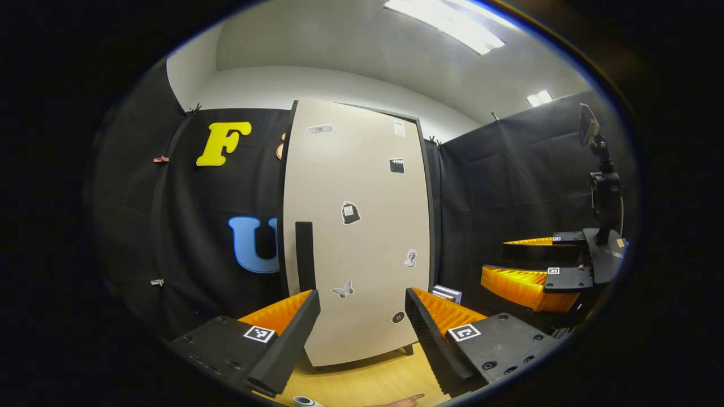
how far away is point (292, 184) from the camera in this shot
I need it in centimeters. Number only.
37.3
how far away is point (378, 189) from the camera in this shot
I need it in centimeters. Number only.
42.7
how far away is point (434, 163) from the camera in this shot
I need it in centimeters. Number only.
141.1
how far away is point (475, 134) from the camera in this shot
I need it in centimeters. Number only.
117.7
how far away is point (442, 267) from the camera in this shot
I need it in centimeters. Number only.
128.6
